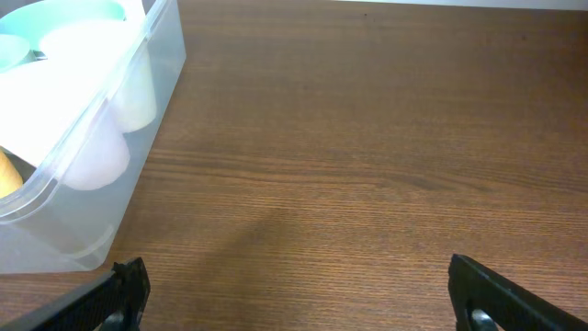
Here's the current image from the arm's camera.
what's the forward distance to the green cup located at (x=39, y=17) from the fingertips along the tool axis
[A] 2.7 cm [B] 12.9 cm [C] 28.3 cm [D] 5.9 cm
C

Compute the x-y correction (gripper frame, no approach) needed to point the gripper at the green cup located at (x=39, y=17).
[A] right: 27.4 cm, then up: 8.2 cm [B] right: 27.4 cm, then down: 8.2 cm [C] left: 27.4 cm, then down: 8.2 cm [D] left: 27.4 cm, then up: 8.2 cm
D

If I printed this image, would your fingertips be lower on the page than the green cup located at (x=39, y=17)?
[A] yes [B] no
A

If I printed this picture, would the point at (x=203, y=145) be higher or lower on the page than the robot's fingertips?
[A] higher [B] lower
A

